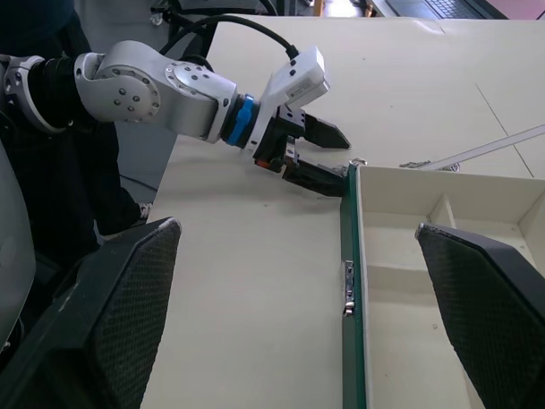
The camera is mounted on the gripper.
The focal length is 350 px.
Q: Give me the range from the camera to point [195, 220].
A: 32.9 cm.
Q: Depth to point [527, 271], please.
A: 6.8 cm.
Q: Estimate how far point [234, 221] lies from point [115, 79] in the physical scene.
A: 15.8 cm.
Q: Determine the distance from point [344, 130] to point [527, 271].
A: 36.3 cm.
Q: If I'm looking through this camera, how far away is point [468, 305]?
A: 7.8 cm.
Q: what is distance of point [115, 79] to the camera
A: 28.5 cm.
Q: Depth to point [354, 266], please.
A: 23.6 cm.
